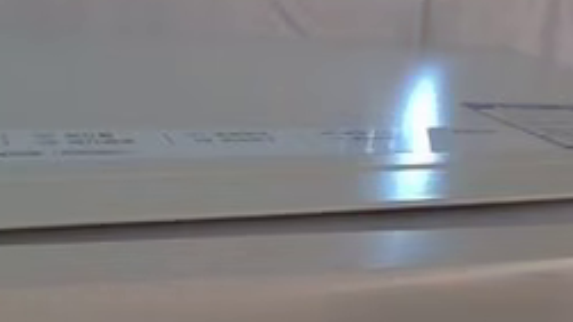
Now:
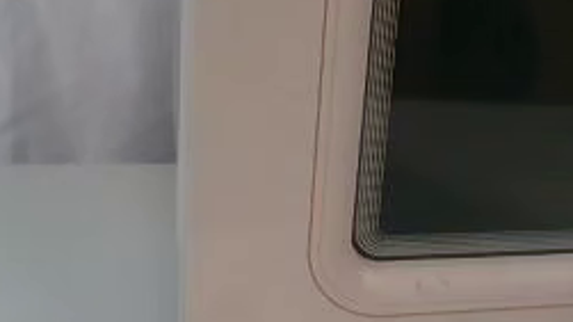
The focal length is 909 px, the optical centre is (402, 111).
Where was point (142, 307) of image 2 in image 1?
out of view
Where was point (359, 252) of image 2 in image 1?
out of view
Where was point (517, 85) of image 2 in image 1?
out of view
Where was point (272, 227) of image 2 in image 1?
out of view
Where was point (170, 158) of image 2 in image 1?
out of view
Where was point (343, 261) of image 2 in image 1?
out of view
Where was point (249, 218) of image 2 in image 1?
out of view
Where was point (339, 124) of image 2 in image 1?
out of view
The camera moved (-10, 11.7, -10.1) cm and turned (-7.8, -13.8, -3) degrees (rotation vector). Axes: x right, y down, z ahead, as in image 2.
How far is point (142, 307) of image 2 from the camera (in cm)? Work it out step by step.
Same point in image 1: out of view, so can't triangulate
Estimated depth ≈ 39.4 cm
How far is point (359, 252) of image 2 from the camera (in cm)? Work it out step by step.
Same point in image 1: out of view, so can't triangulate
Estimated depth ≈ 30.2 cm
